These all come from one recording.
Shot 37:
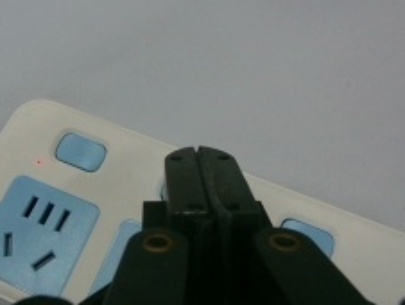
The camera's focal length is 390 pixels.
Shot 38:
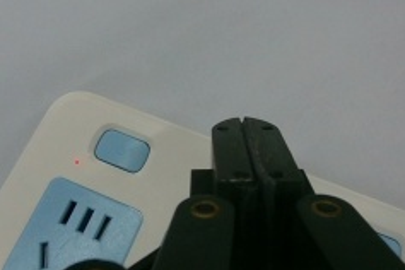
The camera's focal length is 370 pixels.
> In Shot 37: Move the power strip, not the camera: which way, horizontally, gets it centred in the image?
right
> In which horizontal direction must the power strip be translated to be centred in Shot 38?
right
